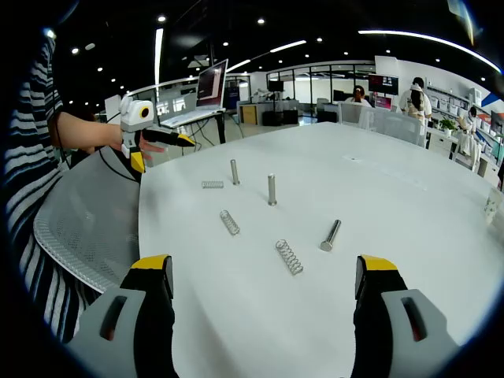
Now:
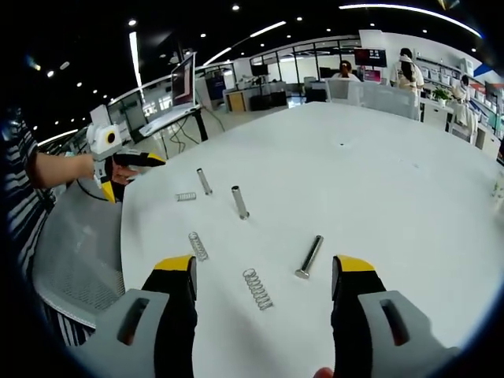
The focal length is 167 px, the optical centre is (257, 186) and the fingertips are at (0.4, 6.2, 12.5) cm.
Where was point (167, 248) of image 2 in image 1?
[193, 226]
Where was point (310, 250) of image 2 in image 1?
[331, 229]
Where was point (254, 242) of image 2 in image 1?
[283, 222]
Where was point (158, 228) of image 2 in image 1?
[184, 208]
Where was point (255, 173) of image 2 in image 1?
[279, 171]
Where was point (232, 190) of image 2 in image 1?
[268, 179]
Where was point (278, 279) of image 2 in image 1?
[306, 251]
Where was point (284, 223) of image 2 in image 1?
[307, 210]
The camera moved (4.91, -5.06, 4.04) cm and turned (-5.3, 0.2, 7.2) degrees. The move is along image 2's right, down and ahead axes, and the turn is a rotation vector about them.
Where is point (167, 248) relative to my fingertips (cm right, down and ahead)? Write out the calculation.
Same point in image 1: (193, 226)
Lens distortion: too large to triangulate
Depth ≈ 23.7 cm
Right of the camera ≈ -15.2 cm
Down from the camera ≈ 10.4 cm
From the fingertips = (right, down, depth) - fingertips = (-15.2, 10.4, 23.7) - (0.4, 6.2, 12.5) = (-15.6, 4.2, 11.2) cm
Is that point where the fingertips would close? no
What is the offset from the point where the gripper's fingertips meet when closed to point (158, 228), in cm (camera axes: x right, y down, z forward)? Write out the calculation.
Same point in image 1: (184, 208)
Lens distortion: too large to triangulate
Depth ≈ 28.0 cm
Right of the camera ≈ -19.5 cm
Down from the camera ≈ 8.3 cm
From the fingertips = (right, down, depth) - fingertips = (-19.5, 8.3, 28.0) - (0.4, 6.2, 12.5) = (-19.9, 2.1, 15.5) cm
Is that point where the fingertips would close? no
